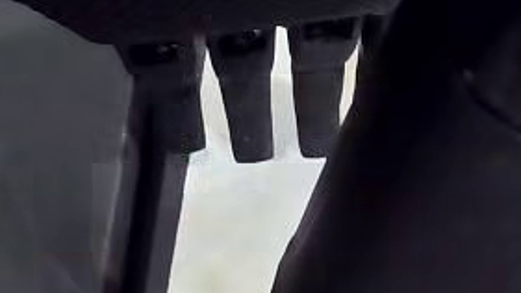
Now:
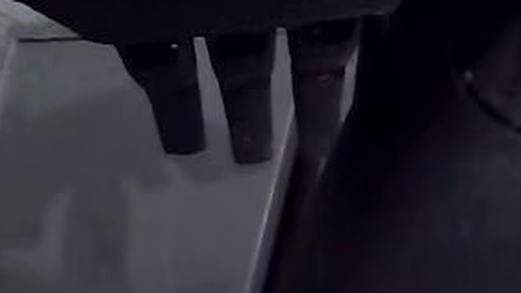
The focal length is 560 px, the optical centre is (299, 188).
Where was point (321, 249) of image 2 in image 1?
on the gripper
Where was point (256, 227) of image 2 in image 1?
[118, 133]
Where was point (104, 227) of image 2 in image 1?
out of view
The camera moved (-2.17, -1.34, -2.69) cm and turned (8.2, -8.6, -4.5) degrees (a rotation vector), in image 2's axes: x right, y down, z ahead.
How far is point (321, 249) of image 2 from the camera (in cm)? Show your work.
In image 1: it moves with the camera, so can't triangulate
Estimated depth ≈ 6.2 cm
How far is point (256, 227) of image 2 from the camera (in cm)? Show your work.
In image 1: (118, 133)
Lens distortion: small
Corrected for the turn = (118, 133) rotated by (-8.2, 8.6, 4.5) degrees = (209, 204)
Shift in x = 209 - 256 = -47 px
Pixels from centre = 209 - 299 = -90 px
Depth = (focal length * move right - pixels from centre * move ahead) / shift = (560 * (-2.17) - (-90) * (-2.69)) / (-47) = (-1215.2 - 242.1) / (-47) = -1457.3 / (-47) = 31.0 cm
